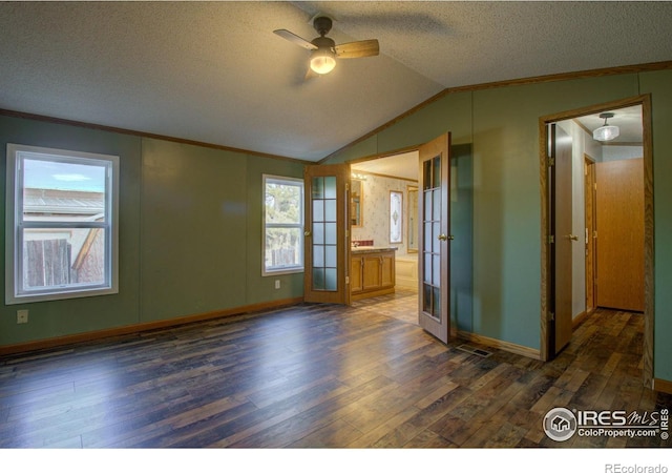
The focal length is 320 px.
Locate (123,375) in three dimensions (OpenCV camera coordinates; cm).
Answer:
(-173, 113, 263)

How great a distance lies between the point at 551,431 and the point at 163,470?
2.15 m

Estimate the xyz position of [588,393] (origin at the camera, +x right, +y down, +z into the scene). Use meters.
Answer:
(1.85, 1.15, 2.37)

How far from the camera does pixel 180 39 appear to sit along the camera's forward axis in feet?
7.97

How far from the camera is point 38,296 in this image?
3.19 metres

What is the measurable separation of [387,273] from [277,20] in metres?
4.36

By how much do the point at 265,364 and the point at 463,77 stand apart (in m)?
3.32

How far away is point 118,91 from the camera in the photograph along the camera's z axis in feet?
9.68

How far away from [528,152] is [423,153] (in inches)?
43.2

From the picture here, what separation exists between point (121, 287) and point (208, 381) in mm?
1860

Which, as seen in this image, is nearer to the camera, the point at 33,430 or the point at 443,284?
the point at 33,430

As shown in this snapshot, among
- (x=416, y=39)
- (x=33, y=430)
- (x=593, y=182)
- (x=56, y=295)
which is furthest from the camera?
(x=593, y=182)

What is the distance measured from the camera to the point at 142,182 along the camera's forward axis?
3.77 m

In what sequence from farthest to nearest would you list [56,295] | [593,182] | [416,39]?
[593,182] > [56,295] > [416,39]

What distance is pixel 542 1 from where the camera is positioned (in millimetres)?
1968

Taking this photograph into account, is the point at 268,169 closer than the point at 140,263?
No

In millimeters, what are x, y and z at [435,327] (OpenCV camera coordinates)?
(1078, 986, 3512)

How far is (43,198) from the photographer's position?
10.8 feet

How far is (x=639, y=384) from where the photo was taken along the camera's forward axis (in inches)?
97.7

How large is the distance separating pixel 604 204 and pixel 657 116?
291cm

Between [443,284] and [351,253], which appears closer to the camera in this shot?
[443,284]

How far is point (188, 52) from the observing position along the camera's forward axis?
2.57 m

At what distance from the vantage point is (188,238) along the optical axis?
13.5ft
